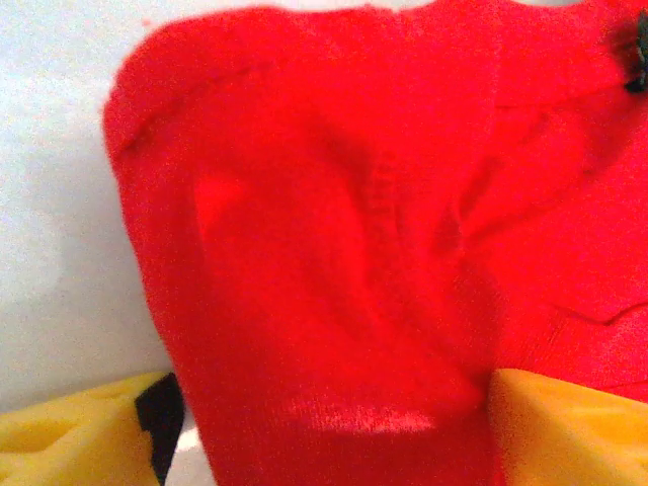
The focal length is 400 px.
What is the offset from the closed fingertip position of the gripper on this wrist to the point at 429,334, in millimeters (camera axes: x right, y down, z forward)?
(23, -13, 0)

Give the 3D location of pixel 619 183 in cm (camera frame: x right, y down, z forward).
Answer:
(8.3, -1.7, 11.1)

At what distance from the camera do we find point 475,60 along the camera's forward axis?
89 mm

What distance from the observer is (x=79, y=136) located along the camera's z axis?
0.08 meters

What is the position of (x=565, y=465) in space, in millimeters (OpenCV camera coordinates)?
(39, 36, 63)

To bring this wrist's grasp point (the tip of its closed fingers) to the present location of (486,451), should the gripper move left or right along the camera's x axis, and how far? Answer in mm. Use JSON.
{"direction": "right", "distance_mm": 38}

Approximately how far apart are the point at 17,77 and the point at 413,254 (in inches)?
3.35

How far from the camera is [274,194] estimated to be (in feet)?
0.27

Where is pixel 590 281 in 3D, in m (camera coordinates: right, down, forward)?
(0.074, 0.011, 0.109)

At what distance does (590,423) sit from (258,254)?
0.225ft

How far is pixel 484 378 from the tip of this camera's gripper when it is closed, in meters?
0.04

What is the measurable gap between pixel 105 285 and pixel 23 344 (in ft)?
0.06

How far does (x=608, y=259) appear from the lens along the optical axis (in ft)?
0.36

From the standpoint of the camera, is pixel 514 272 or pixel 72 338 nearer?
pixel 72 338

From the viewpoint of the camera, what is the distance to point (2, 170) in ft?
0.24

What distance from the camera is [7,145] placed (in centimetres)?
7.2

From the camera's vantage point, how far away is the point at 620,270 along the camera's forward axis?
113 millimetres

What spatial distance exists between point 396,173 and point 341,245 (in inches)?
0.78

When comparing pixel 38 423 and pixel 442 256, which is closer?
pixel 38 423

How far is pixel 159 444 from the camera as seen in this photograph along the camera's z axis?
0.278 ft

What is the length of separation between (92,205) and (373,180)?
0.06 meters

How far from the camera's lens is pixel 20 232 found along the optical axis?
2.93 inches

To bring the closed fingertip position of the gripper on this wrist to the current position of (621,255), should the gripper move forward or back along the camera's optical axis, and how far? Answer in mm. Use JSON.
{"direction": "forward", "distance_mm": 19}

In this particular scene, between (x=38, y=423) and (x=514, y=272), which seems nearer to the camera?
(x=38, y=423)
